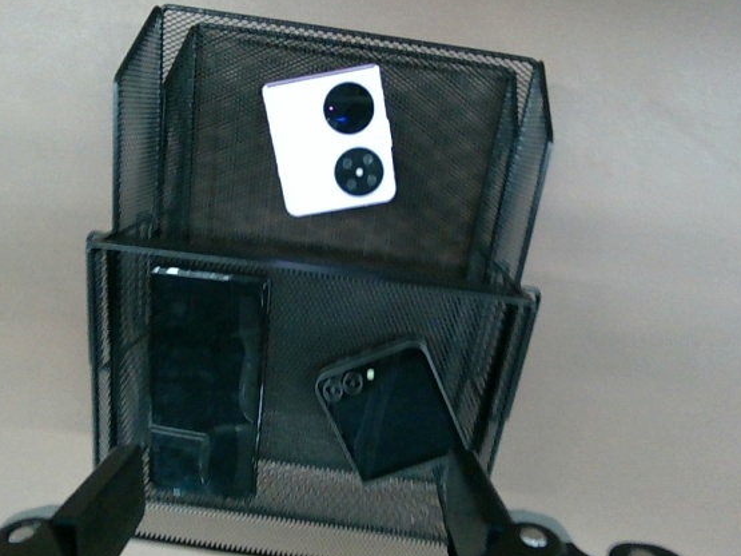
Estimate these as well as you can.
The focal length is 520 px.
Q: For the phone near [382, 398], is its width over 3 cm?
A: Yes.
